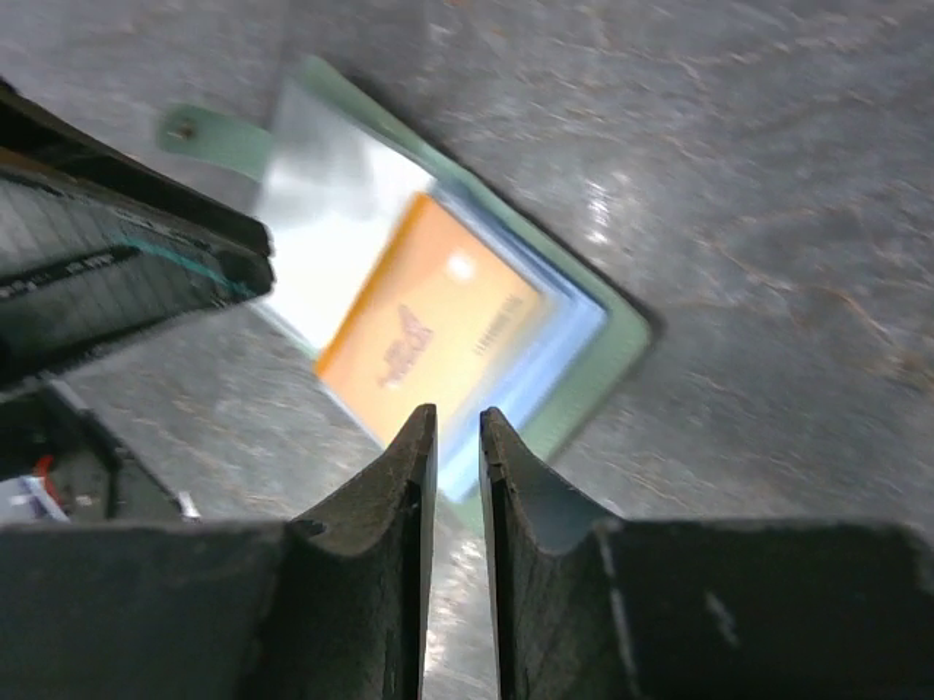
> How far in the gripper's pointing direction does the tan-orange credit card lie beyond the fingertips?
2.0 in
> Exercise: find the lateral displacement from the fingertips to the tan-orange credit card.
left 0.2 in
